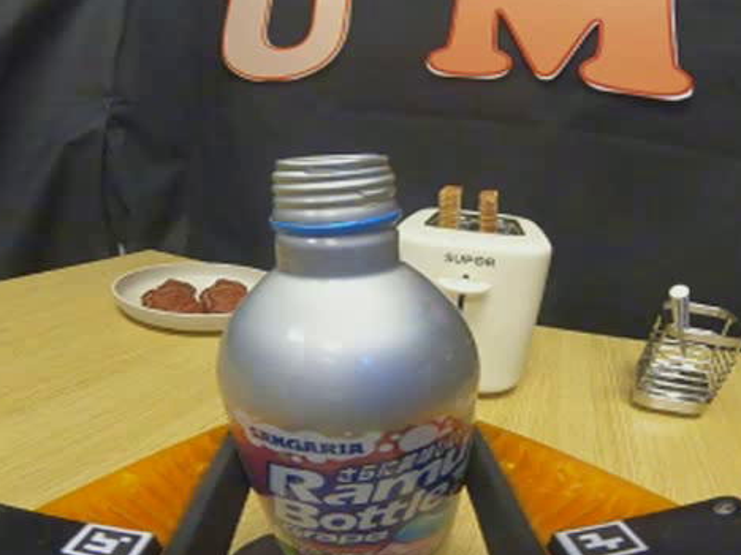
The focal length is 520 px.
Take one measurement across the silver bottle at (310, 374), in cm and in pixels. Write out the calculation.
True size ≈ 6.1 cm
Opposite edges: (219, 374), (478, 374)
Apparent size = 478 - 219 = 259 px
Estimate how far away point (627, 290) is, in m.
0.67
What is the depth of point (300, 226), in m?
0.11
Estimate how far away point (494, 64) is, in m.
0.69
